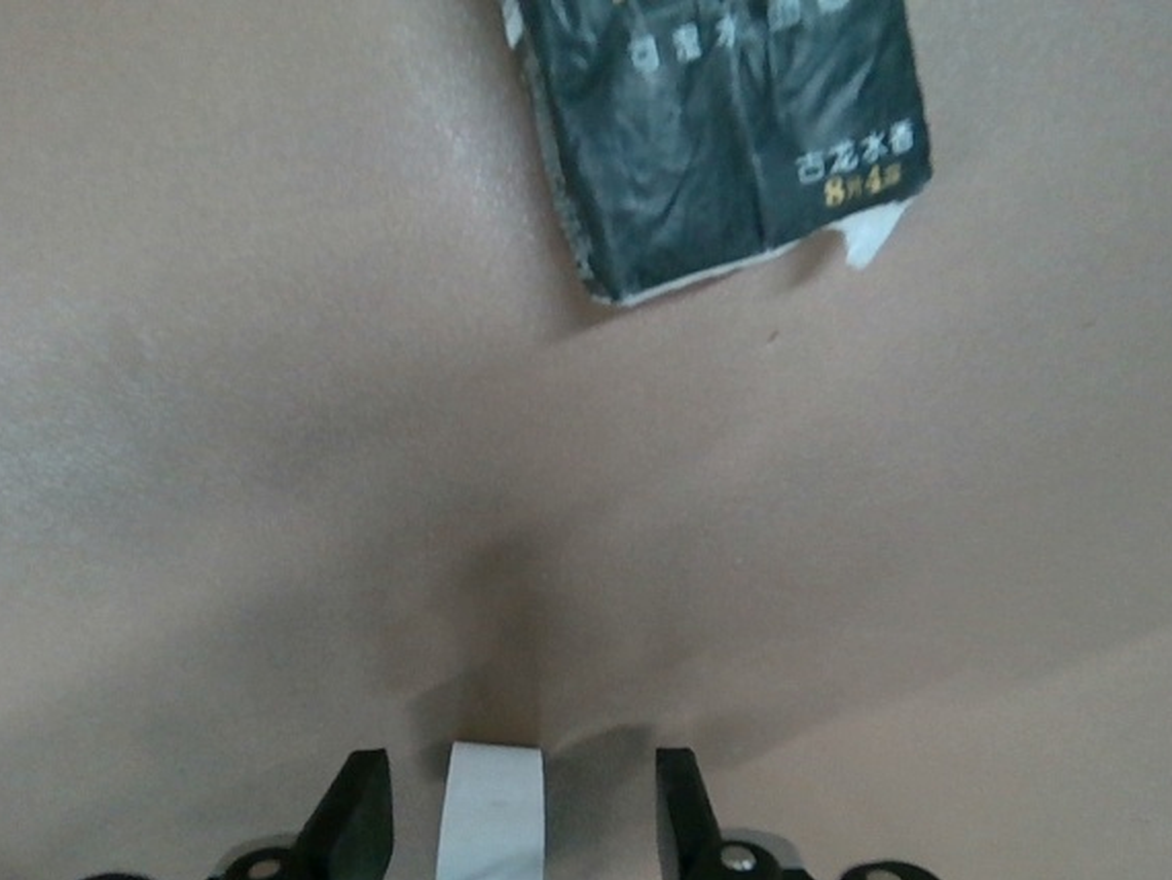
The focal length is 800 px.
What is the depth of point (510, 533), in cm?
15.0
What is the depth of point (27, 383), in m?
0.14
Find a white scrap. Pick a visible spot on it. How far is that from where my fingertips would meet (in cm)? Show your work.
Where the fingertips would meet: at (522, 786), depth ≈ 16.4 cm
White scrap: at (492, 833), depth ≈ 13.9 cm
Forward = object depth − fingertip depth = 13.9 − 16.4 = -2.5 cm
Right of the fingertips ≈ -0.4 cm
Down from the fingertips ≈ -0.1 cm
Total distance = √(forward² + right² + down²) = √((-2.5)² + (-0.4)² + (-0.1)²) = 2.5 cm
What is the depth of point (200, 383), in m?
0.14
